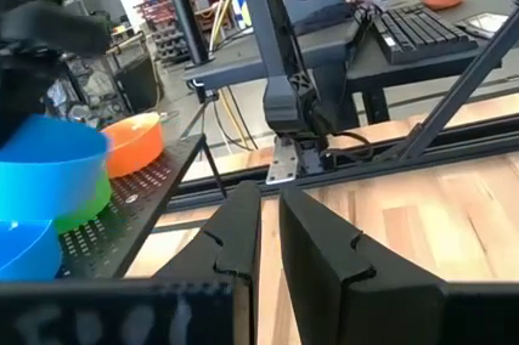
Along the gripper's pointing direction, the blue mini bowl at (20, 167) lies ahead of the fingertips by 13.2 cm.
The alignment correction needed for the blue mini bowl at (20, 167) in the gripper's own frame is 14.9 cm left and 5.2 cm down.
